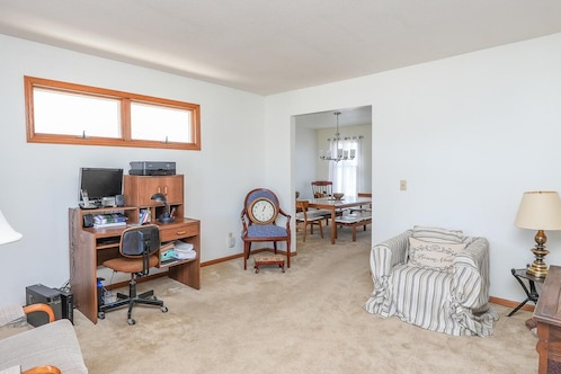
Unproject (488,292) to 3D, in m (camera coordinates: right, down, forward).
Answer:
(2.01, 1.02, 3.40)

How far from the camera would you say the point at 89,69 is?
3394mm

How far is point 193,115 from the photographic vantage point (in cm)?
446

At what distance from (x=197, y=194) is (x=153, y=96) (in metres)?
1.37

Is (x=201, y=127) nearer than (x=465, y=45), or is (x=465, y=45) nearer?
(x=465, y=45)

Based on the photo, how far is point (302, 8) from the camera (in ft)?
8.07

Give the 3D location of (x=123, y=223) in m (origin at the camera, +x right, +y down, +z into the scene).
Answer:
(-1.60, 0.37, 3.32)

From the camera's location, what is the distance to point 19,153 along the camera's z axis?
2.96m

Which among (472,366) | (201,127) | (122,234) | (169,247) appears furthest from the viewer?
(201,127)

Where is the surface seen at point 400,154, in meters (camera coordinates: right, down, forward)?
(1.40, -0.38, 4.06)

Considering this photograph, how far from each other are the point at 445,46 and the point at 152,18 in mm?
2694

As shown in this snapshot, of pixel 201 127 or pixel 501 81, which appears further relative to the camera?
pixel 201 127

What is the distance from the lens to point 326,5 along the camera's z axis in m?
2.42

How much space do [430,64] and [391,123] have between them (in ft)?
2.42

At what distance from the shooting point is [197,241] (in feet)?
12.3

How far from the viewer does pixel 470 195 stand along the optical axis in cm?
360

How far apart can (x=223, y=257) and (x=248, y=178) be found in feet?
4.10

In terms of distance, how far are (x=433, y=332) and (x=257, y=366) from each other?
1.51m

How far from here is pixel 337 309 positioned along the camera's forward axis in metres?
3.28

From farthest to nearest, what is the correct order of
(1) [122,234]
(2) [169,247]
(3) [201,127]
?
(3) [201,127] > (2) [169,247] > (1) [122,234]

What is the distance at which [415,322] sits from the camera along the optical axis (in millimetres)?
2978

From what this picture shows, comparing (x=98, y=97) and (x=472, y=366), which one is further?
(x=98, y=97)

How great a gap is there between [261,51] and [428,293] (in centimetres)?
270
